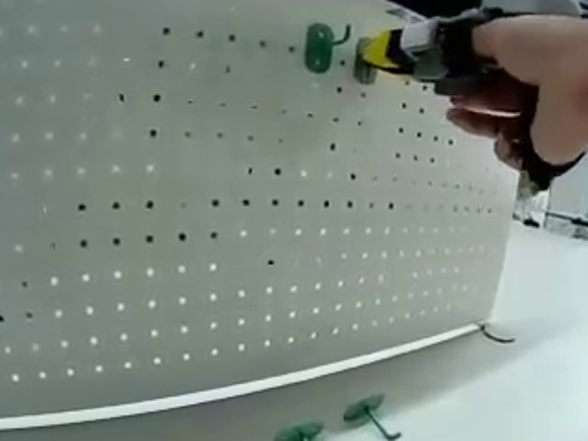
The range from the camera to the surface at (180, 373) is 31.1 centimetres.
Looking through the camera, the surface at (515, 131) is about 23.0 centimetres away.
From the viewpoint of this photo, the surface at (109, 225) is 26.4 centimetres away.
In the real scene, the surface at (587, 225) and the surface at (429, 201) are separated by 194.9 centimetres, point to point.
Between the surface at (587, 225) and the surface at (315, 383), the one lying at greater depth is the surface at (587, 225).
